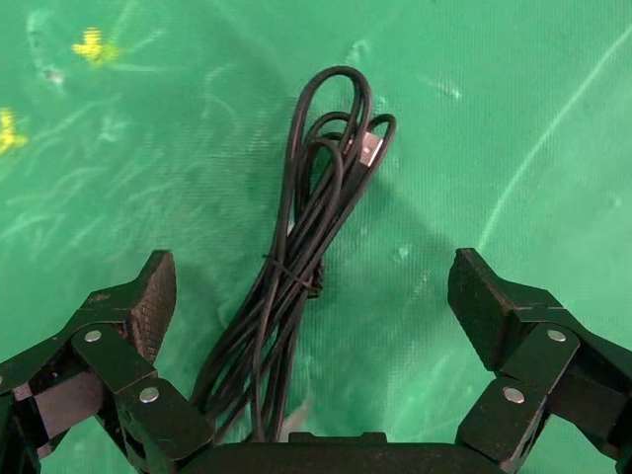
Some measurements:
Prompt: Which of these two is further from the camera: the spot at pixel (489, 101), the spot at pixel (533, 354)?
[A] the spot at pixel (489, 101)
[B] the spot at pixel (533, 354)
Response: [A] the spot at pixel (489, 101)

Prompt: I need the actual distance from the spot at pixel (222, 417) to the spot at pixel (489, 101), not the on-screen one.
[A] 7 cm
[B] 16 cm
[C] 2 cm
[D] 4 cm
Response: [B] 16 cm

Prompt: From the camera, how far is the spot at pixel (208, 129)?
[A] 16 cm
[B] 8 cm
[C] 31 cm
[D] 4 cm
Response: [A] 16 cm

Prompt: What's the z-distance of the spot at pixel (450, 312) from the camera?
[A] 26 cm
[B] 16 cm
[C] 10 cm
Response: [B] 16 cm

